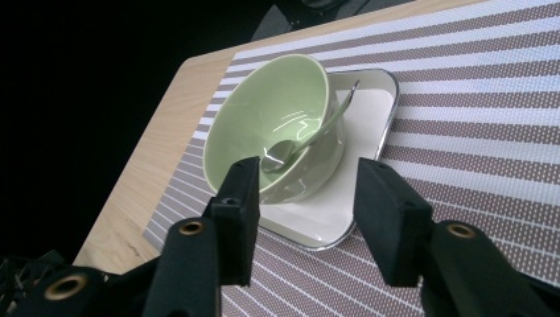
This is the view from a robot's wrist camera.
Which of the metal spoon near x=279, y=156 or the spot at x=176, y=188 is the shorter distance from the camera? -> The metal spoon near x=279, y=156.
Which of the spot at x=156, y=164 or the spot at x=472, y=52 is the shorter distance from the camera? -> The spot at x=472, y=52.
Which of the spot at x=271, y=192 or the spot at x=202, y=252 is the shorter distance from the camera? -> The spot at x=202, y=252.
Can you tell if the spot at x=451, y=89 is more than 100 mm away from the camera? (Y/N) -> Y.
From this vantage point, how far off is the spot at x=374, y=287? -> 179 mm.
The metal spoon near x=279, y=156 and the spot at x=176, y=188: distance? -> 193 mm.
